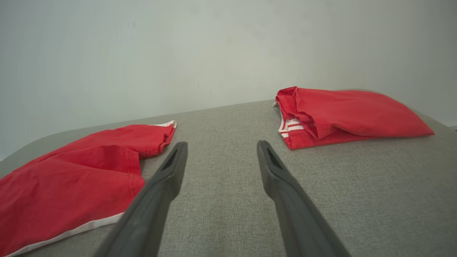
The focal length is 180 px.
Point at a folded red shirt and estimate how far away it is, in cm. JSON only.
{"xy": [350, 114], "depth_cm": 25.4}
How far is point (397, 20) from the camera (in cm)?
45.1
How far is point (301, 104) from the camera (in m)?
0.295
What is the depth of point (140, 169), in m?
0.263
